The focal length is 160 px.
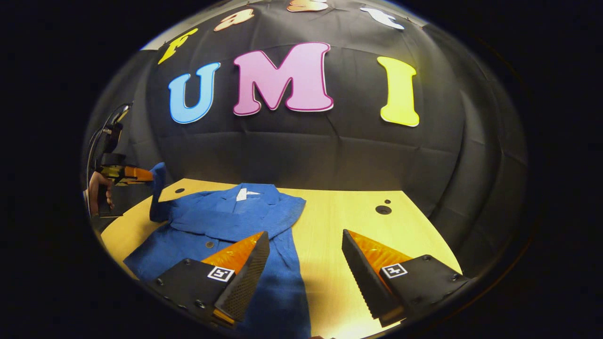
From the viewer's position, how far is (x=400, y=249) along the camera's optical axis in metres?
0.241

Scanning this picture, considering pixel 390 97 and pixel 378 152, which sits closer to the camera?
pixel 390 97

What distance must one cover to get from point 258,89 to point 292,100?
0.127 metres

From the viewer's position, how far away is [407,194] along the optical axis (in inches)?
21.19

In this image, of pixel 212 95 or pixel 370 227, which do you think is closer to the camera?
pixel 370 227

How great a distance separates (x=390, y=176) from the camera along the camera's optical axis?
0.514 meters

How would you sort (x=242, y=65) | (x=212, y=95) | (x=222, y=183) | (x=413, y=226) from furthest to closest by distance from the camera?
(x=222, y=183)
(x=212, y=95)
(x=242, y=65)
(x=413, y=226)

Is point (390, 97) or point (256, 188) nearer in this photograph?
point (390, 97)

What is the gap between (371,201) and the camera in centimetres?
47.4

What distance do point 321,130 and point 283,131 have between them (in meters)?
0.124

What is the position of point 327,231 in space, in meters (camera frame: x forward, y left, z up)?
(0.342, -0.060, -0.161)

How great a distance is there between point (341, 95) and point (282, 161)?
330 millimetres

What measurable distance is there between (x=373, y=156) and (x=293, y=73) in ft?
1.356

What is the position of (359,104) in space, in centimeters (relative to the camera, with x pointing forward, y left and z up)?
(40.1, -17.8, 24.4)

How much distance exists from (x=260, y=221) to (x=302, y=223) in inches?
4.30

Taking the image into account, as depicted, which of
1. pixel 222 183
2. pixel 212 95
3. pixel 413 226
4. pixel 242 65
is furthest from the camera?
pixel 222 183

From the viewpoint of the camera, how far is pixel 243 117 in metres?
0.466

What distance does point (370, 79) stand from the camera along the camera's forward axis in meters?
0.356

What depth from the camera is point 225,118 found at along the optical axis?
47.3cm

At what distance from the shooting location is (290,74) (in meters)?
0.377

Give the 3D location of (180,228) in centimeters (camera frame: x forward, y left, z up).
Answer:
(28.2, 33.4, -16.9)

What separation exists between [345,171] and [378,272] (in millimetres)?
483

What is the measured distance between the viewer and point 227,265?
0.246 ft
